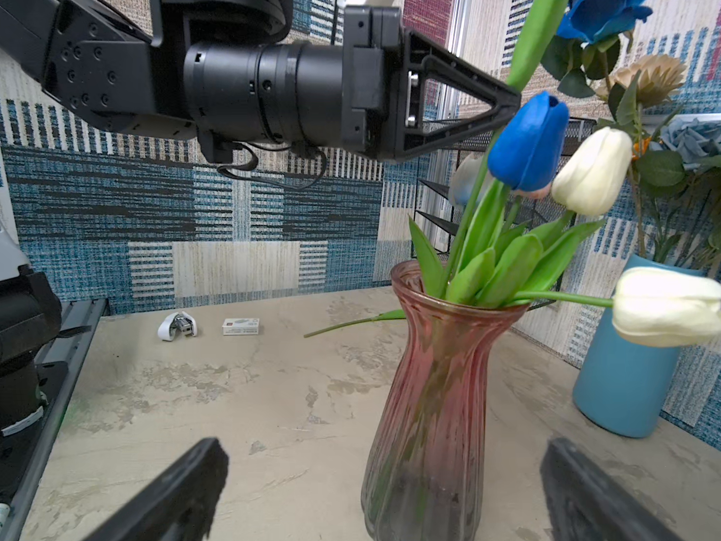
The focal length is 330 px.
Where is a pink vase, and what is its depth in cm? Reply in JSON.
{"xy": [423, 479], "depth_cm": 24.6}
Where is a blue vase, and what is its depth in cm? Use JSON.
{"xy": [620, 391], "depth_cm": 42.3}
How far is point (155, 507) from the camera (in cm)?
6.9
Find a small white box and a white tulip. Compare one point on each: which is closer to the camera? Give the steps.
Small white box: at (233, 326), depth ≈ 56.4 cm
White tulip: at (587, 184), depth ≈ 18.1 cm
Comparison: 18.1 < 56.4
Closer to the camera: white tulip
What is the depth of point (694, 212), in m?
0.416
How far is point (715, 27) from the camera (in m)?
0.443
